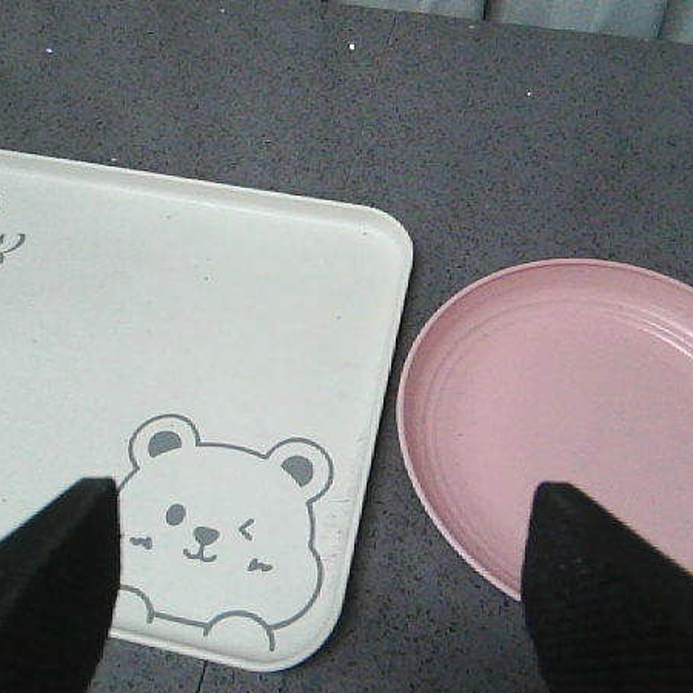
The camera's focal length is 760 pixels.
With pixel x growing to the right, is the gripper's x-coordinate smaller or larger than the bear drawing's in the camera image?
larger
Which side of the image centre has room free of the bear drawing, right or left?
right
Sorting detections by x descending, would the pink plate at <604, 378> come after or before an object sitting exactly at the image centre?
before
